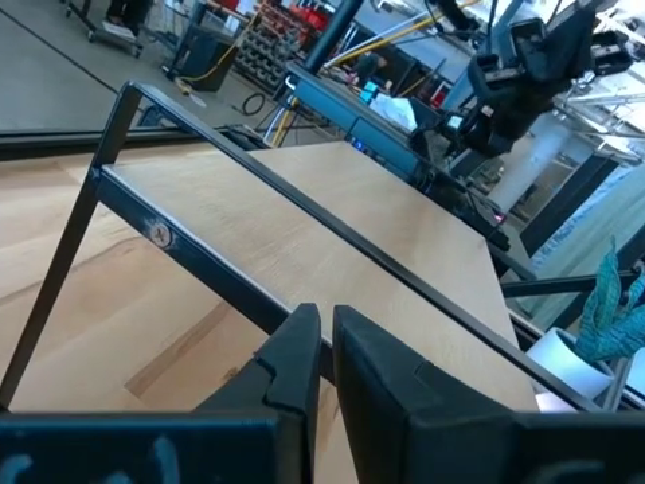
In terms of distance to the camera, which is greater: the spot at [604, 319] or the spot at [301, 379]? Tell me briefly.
Probably the spot at [604, 319].
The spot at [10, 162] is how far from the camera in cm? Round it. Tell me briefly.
Its depth is about 42 cm.
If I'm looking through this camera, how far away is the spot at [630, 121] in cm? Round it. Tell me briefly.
365 cm or so.
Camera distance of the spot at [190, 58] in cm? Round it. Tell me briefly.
Roughly 345 cm from the viewpoint.
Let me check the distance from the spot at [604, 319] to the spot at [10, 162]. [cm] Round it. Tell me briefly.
Roughly 77 cm.
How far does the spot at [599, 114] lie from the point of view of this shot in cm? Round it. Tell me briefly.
Looks like 368 cm.
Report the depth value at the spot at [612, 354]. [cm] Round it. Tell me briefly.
Roughly 64 cm.
